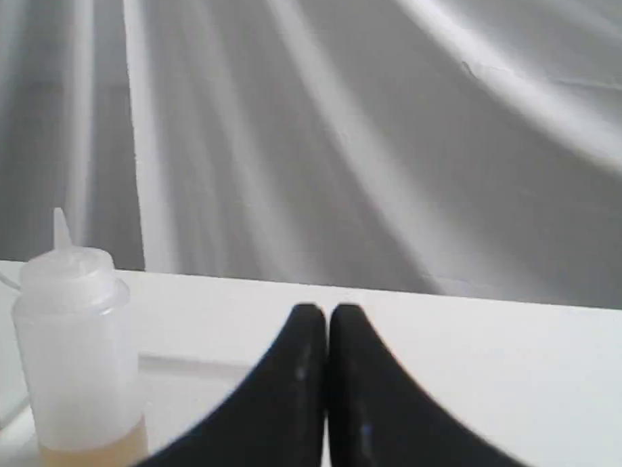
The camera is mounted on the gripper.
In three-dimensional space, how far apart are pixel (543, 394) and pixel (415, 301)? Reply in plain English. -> About 18.3 centimetres, straight-line.
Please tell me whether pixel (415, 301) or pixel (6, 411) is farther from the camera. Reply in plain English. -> Looks like pixel (415, 301).
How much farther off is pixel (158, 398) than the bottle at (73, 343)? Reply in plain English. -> 15.9 centimetres, approximately.
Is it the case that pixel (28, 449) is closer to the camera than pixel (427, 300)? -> yep
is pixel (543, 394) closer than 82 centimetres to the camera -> yep
